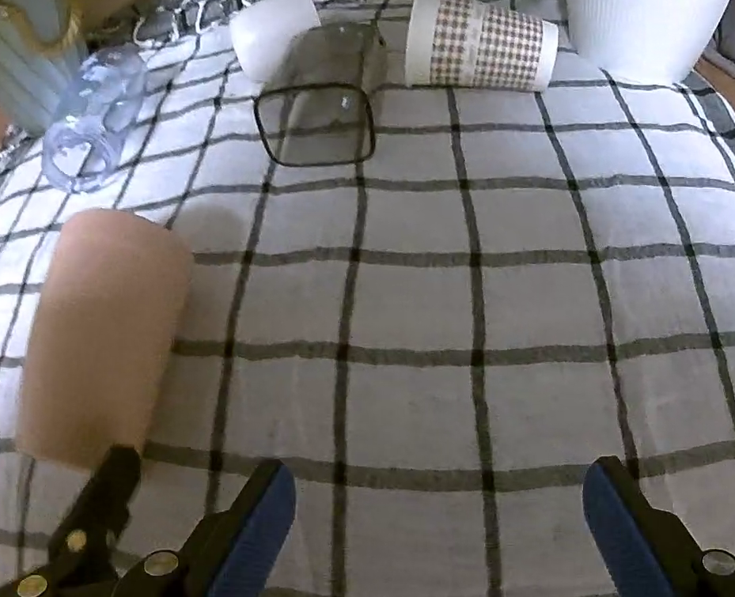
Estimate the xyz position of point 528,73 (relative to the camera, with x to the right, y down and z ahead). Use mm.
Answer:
(98, -147, 278)

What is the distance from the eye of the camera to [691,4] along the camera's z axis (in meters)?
0.234

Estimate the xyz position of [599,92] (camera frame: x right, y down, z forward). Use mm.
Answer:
(158, -150, 297)

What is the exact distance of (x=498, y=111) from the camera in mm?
295

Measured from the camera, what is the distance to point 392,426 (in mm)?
193

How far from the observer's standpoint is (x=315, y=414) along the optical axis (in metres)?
0.201

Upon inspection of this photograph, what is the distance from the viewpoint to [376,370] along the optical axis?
0.208m

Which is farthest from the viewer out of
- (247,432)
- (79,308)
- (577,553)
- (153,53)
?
(153,53)

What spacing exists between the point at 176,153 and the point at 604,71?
32.3cm

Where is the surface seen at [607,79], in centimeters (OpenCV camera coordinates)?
(17.1, -16.8, 30.6)

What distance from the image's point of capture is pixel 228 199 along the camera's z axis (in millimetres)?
284

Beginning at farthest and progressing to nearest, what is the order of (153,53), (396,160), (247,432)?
(153,53) > (396,160) > (247,432)

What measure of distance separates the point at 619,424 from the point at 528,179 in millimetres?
145

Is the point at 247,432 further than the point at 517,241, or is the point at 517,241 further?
the point at 517,241

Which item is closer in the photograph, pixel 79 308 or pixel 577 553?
pixel 577 553

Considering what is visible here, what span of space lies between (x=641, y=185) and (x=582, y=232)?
58 millimetres

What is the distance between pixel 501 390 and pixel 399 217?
4.24 inches

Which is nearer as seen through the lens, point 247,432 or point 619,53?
point 247,432

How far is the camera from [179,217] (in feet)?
0.933

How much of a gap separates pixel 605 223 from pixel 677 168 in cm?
7.7

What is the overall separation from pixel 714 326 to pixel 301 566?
0.701 ft

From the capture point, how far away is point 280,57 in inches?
12.94

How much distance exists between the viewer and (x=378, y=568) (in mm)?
162
